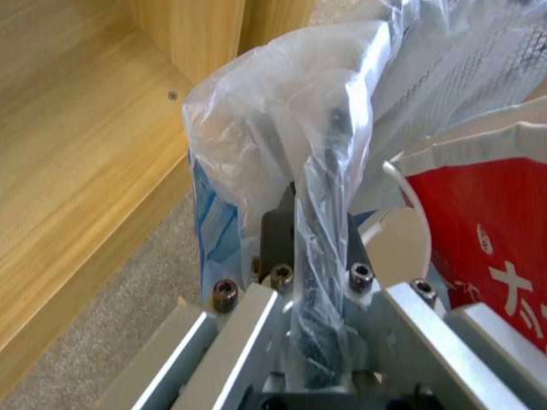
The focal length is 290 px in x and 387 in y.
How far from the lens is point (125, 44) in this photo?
42.6cm

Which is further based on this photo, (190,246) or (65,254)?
(190,246)

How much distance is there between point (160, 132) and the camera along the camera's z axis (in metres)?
0.394

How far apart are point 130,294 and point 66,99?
0.698 ft

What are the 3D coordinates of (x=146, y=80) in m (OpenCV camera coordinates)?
(-0.186, -0.136, 0.416)

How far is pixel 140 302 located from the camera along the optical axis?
41.4cm

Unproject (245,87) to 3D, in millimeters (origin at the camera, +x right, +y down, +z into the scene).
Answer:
(-14, -43, 139)

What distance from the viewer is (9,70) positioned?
35.4 centimetres

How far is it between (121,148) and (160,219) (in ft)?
0.345

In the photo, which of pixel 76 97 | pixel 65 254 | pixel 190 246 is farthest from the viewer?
pixel 190 246

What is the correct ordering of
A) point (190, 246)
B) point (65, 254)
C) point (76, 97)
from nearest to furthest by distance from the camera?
point (65, 254)
point (76, 97)
point (190, 246)

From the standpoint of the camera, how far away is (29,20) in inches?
15.25

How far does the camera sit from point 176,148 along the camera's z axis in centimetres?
39.5

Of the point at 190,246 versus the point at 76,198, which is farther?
the point at 190,246

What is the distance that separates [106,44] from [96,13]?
50 mm

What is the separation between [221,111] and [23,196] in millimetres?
299

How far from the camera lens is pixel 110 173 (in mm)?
348

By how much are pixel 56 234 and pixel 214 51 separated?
25.2 cm

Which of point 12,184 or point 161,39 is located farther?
point 161,39

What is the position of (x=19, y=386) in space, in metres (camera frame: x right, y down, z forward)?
(-0.307, 0.165, 0.342)

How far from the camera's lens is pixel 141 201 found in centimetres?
35.4

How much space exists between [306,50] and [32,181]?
1.106 ft

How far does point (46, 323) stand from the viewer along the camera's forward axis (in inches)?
12.13
